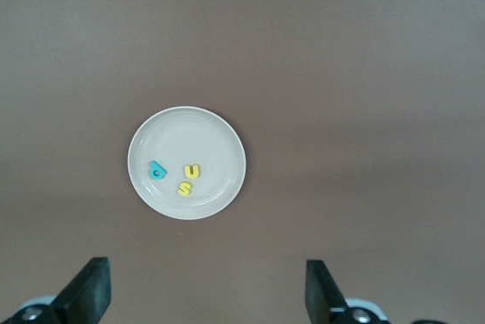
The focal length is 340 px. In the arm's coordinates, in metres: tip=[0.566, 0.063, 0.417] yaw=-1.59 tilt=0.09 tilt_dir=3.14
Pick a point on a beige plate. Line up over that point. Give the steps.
Beige plate: pixel (213, 145)
Going straight down, the gripper lands at: (223, 131)
Gap right in the image ~ -0.018 m
Gap up in the image ~ -0.024 m
Image right, in the arm's axes = (cos(yaw), sin(yaw)) = (cos(-1.59), sin(-1.59)) = (-0.019, -1.000)
Image up, in the arm's axes = (-sin(yaw), cos(yaw)) = (1.000, -0.019)
Move = gap right * image right + gap up * image up = -0.018 * (-0.019, -1.000) + (-0.024) * (1.000, -0.019) = (-0.024, 0.018) m
Goal = tip + move = (0.566, 0.063) + (-0.024, 0.018) = (0.542, 0.081) m
Distance to move = sqrt((-0.024)**2 + 0.018**2) = 0.030 m
Already lined up (within 0.02 m)? 0.030 >= 0.02, so no
